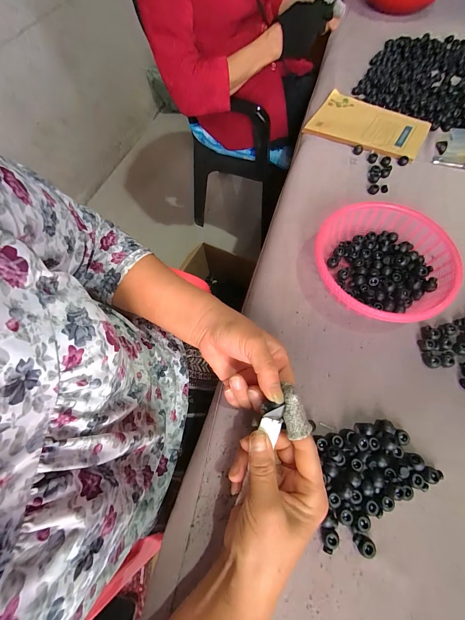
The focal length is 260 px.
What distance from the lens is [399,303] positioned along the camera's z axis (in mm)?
329

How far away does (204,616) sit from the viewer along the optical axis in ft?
0.627

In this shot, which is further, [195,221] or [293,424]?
[195,221]

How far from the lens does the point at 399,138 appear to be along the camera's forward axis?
497 millimetres

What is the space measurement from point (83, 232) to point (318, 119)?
51.1 centimetres

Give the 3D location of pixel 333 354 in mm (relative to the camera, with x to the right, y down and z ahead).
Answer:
(126, 56, 322)

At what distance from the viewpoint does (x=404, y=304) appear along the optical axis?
13.07 inches

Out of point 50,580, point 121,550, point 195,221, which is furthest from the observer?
point 195,221

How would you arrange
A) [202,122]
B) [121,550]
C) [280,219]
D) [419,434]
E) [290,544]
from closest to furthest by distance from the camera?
[290,544] → [121,550] → [419,434] → [280,219] → [202,122]

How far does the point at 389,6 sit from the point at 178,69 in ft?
2.319

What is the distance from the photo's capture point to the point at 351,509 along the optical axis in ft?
0.815

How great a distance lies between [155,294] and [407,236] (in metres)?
0.354

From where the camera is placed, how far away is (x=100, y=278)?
0.308 metres

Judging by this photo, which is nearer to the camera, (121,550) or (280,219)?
(121,550)

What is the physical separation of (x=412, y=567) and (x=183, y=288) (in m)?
0.355

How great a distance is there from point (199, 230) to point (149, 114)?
0.870 m

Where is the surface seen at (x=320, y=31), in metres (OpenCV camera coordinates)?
(0.205, -0.646, 0.611)

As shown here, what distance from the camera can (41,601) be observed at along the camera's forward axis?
0.483 feet

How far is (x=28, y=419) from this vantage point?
0.173m

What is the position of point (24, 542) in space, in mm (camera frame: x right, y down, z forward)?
(-122, 137, 151)

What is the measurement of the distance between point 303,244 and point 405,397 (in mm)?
242

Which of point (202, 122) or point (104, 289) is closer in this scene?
point (104, 289)

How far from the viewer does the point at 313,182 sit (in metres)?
0.450
